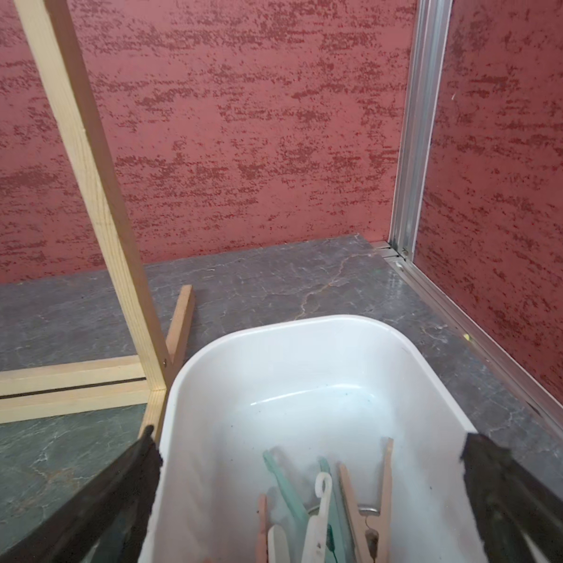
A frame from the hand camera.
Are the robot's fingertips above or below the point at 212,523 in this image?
Above

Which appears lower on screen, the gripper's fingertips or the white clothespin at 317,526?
The white clothespin at 317,526

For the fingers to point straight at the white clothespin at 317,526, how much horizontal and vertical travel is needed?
Right 0.5 cm, down 9.9 cm

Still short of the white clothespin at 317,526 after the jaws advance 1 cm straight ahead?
Yes

